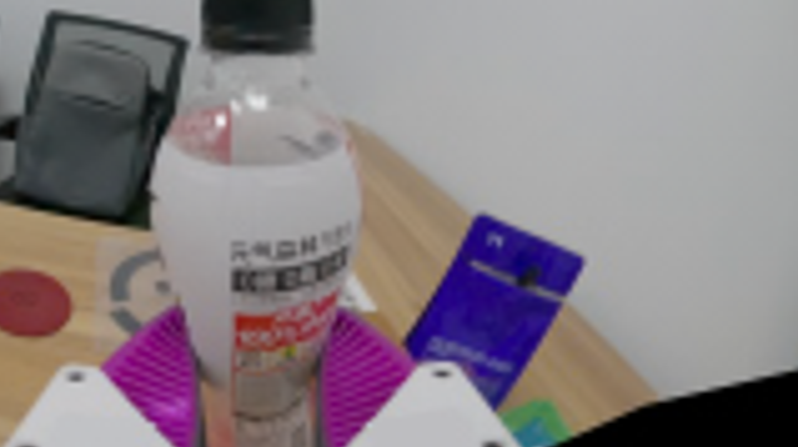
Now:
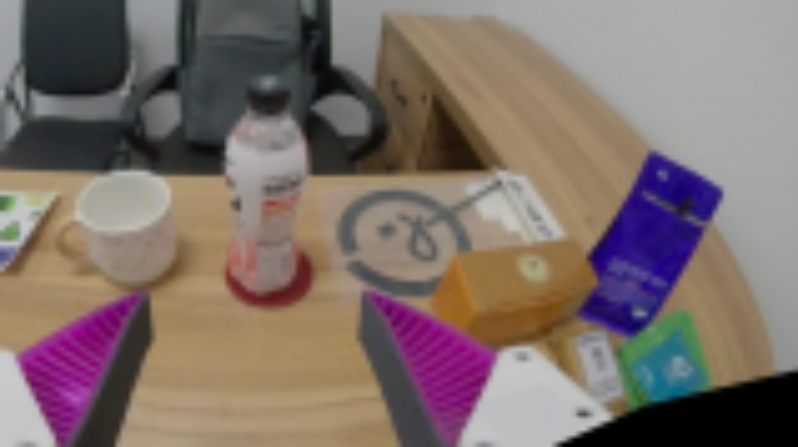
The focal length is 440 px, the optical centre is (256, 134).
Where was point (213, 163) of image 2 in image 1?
hidden
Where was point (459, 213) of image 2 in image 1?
hidden
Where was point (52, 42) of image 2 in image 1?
out of view
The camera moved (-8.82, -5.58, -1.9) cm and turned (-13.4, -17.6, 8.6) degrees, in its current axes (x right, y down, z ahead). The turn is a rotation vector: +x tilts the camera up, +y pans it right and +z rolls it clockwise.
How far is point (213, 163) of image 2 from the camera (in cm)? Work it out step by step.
Same point in image 1: hidden, so can't triangulate
Depth by eye ≈ 107.6 cm
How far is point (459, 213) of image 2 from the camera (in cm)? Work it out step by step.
Same point in image 1: hidden, so can't triangulate
Depth by eye ≈ 49.9 cm
